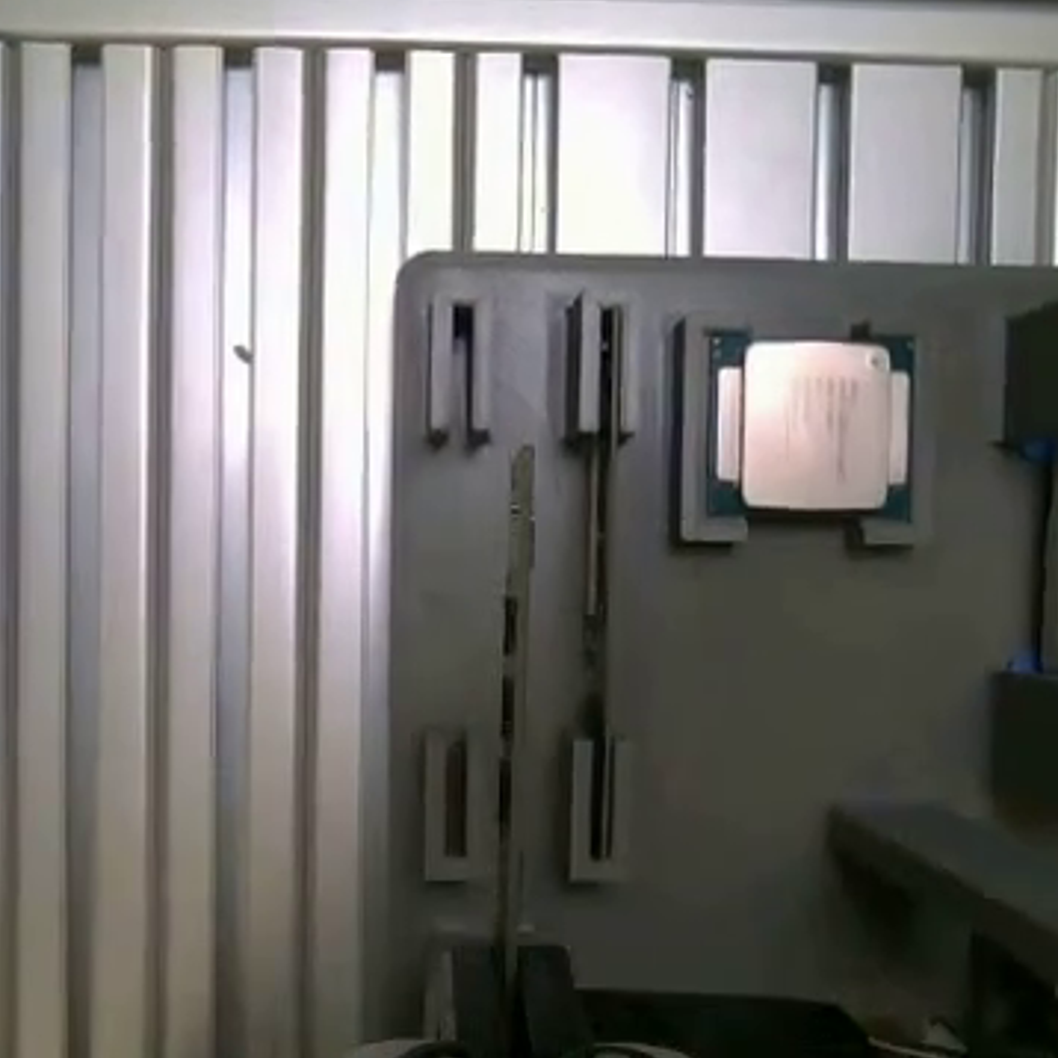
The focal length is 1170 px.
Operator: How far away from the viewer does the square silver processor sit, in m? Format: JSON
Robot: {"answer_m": 0.293}
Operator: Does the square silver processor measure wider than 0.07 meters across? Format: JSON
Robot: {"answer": false}
